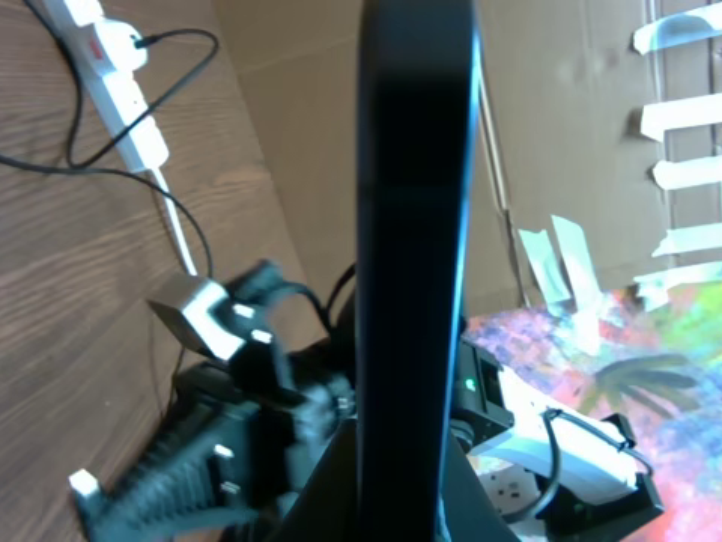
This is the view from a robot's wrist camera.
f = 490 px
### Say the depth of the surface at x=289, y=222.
Somewhere near 1027 millimeters.

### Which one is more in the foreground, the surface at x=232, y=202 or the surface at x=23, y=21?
The surface at x=23, y=21 is the nearer one.

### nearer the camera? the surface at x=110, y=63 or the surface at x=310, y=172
It's the surface at x=110, y=63.

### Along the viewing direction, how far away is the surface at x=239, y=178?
Estimated at 846 millimeters.

